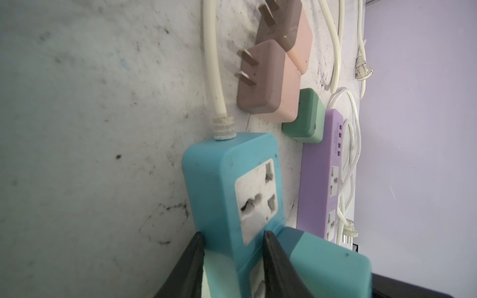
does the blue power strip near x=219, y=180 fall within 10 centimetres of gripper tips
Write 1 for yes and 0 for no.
1

